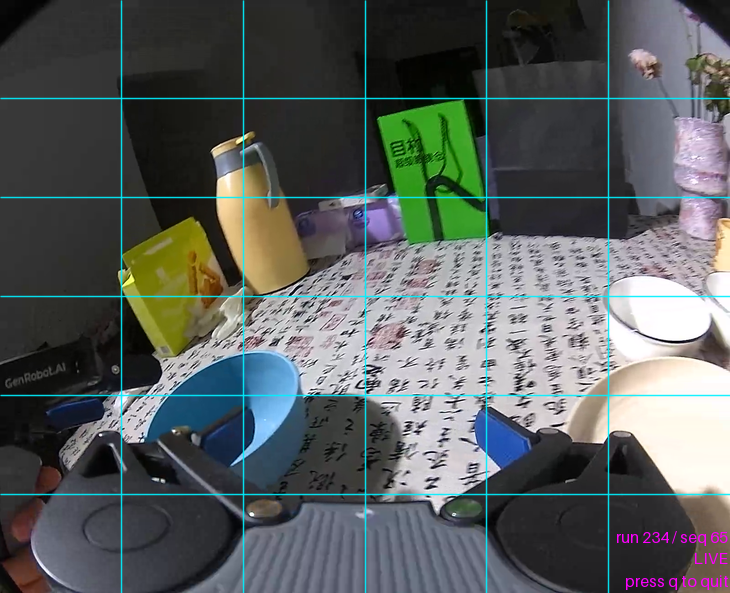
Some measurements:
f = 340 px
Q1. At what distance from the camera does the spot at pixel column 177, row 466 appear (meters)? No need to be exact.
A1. 0.08 meters

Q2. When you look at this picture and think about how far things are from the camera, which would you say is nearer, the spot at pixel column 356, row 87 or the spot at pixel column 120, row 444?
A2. the spot at pixel column 120, row 444

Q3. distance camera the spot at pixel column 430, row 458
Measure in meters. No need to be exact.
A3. 0.26 meters

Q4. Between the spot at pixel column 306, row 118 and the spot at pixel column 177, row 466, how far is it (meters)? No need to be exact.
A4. 3.20 meters

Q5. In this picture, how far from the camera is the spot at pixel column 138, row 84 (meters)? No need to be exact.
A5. 1.96 meters

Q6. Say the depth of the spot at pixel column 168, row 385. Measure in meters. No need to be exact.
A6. 0.47 meters

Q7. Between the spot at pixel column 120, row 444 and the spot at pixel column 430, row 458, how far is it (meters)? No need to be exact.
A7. 0.23 meters

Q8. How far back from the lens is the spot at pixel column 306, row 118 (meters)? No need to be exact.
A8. 2.58 meters

